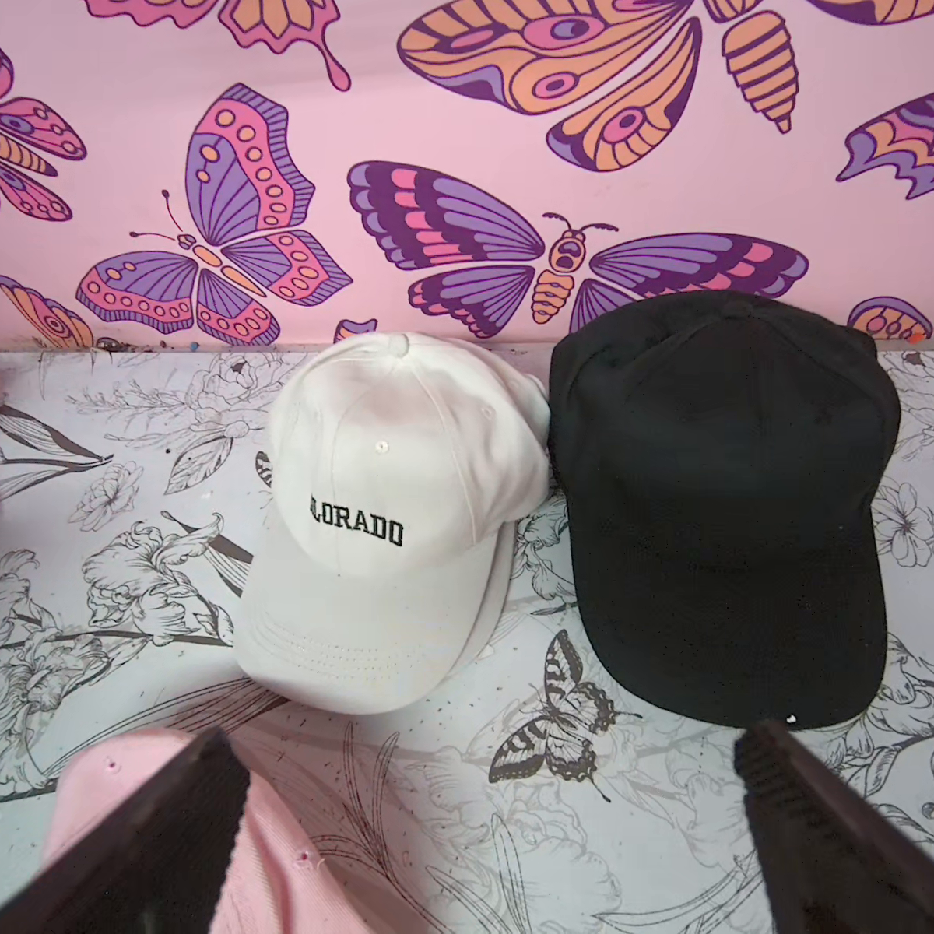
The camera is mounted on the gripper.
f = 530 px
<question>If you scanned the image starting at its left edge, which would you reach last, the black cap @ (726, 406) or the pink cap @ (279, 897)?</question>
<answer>the black cap</answer>
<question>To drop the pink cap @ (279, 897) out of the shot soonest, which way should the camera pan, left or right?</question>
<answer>right</answer>
